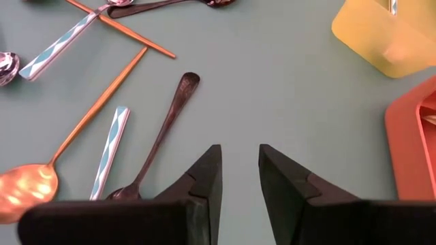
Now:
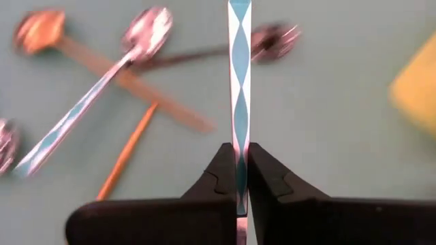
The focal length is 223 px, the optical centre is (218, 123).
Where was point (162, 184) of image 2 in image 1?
[133, 96]
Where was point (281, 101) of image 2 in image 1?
[234, 37]
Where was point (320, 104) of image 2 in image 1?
[268, 40]
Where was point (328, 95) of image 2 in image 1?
[275, 33]
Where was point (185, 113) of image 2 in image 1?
[154, 45]
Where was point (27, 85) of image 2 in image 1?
[26, 24]
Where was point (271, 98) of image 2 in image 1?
[226, 35]
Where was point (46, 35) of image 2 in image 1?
out of view
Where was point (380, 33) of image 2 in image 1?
out of view
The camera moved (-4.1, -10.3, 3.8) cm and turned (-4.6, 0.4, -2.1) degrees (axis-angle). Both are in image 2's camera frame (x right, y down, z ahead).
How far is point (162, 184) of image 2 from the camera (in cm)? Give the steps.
Match in image 1: (133, 96)
Lens distortion: small
With the camera's turn undone = (133, 96) rotated by (4.6, -0.4, 2.1) degrees = (131, 74)
Parallax in y = 74 - 184 = -110 px
Pixels from centre = 74 - 123 = -49 px
Depth = (focal length * move down - pixels from centre * move ahead) / parallax = (223 * (-10.3) - (-49) * 3.8) / (-110) = (-2296.9 - (-186.2)) / (-110) = -2110.7 / (-110) = 19.2 cm
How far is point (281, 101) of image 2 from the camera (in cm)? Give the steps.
Match in image 1: (234, 37)
Lens distortion: small
With the camera's turn undone = (234, 37) rotated by (4.6, -0.4, 2.1) degrees = (237, 16)
Parallax in y = 16 - 101 = -85 px
Pixels from centre = 16 - 123 = -107 px
Depth = (focal length * move down - pixels from centre * move ahead) / parallax = (223 * (-10.3) - (-107) * 3.8) / (-85) = (-2296.9 - (-406.6)) / (-85) = -1890.3 / (-85) = 22.2 cm
